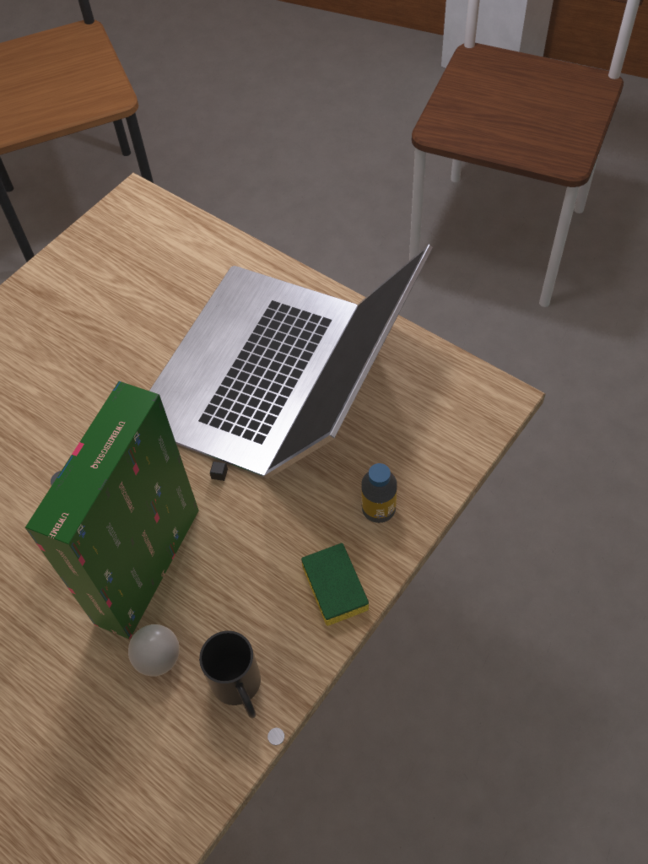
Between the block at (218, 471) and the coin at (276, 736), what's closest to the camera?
the coin
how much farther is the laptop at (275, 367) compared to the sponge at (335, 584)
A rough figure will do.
~0.2 meters
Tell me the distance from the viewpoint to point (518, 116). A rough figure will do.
~2.2 meters
